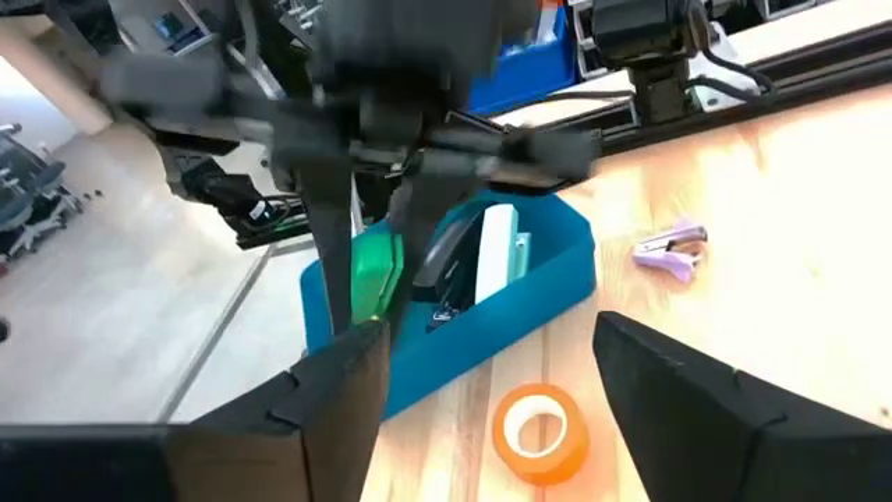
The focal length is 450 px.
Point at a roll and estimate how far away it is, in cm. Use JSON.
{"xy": [549, 466], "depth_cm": 27.9}
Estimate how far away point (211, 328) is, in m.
2.237
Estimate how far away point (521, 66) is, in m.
1.961
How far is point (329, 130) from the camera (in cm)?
16.9
